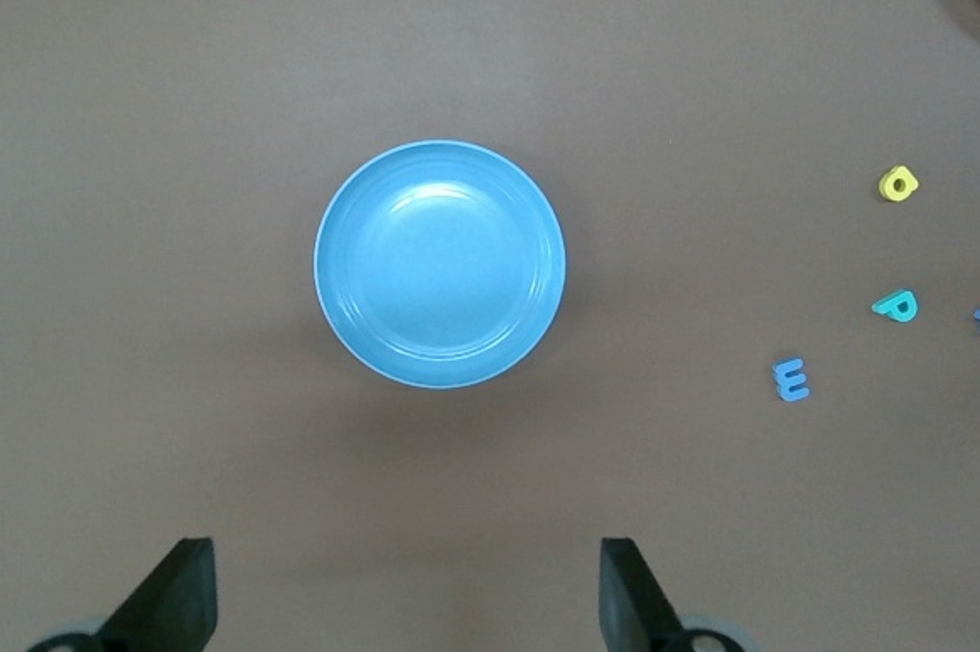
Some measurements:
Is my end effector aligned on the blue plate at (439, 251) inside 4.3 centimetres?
No
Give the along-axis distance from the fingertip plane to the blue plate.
37.6 centimetres
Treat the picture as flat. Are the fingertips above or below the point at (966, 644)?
Above
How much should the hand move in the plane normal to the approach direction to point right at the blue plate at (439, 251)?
Right: 0.1 centimetres; up: 7.3 centimetres
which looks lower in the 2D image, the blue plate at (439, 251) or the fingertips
The fingertips
